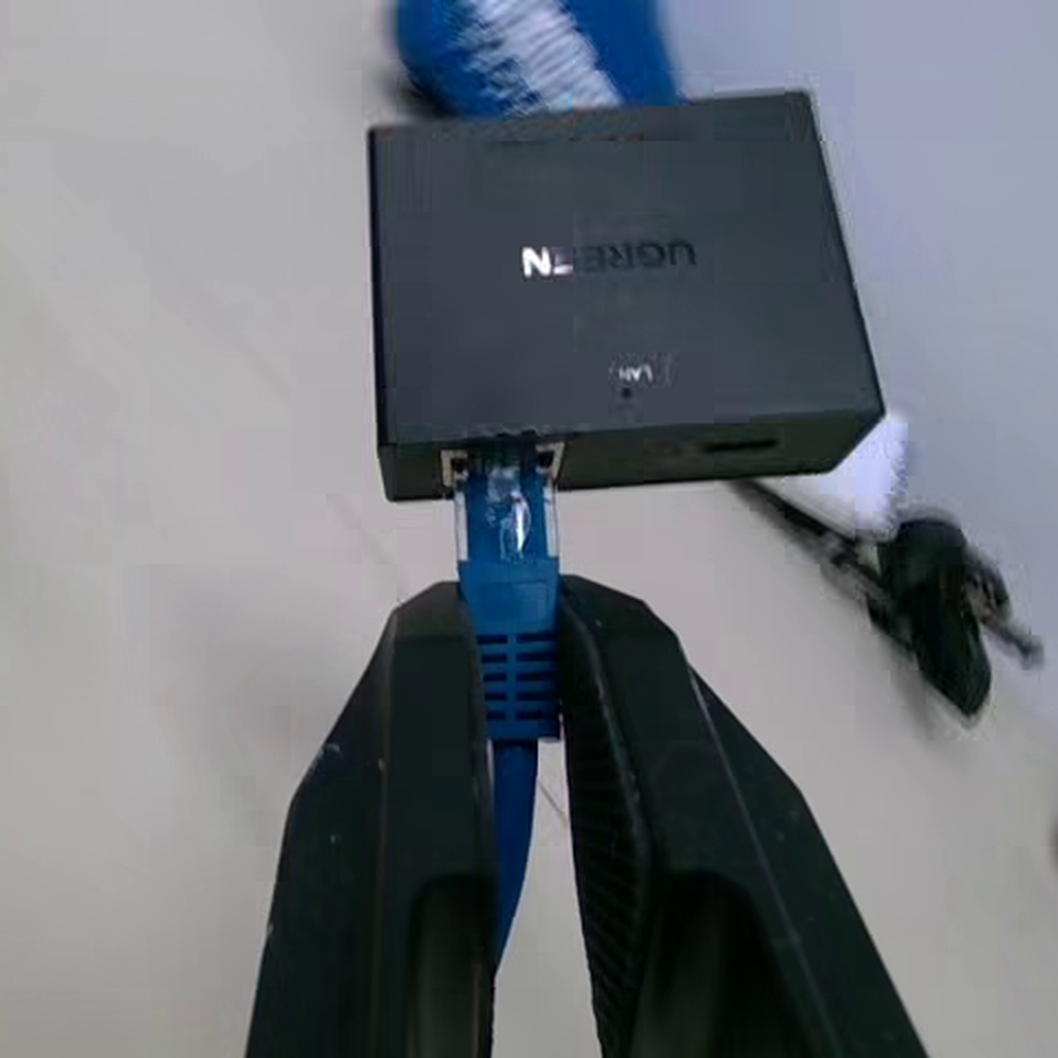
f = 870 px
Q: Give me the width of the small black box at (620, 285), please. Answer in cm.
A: 5.5 centimeters
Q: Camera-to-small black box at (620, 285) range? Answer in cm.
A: 10.0 centimeters
